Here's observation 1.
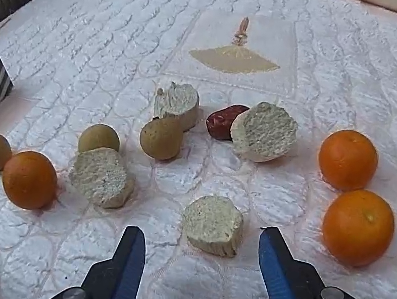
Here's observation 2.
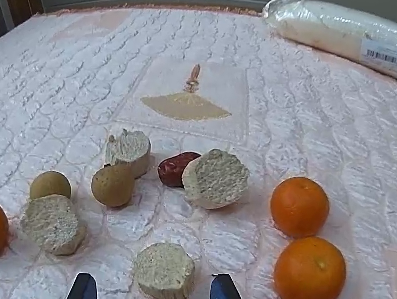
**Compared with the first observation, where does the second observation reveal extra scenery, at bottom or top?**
top

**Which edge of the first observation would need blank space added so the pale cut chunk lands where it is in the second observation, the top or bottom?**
top

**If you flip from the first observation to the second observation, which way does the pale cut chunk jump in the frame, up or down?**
down

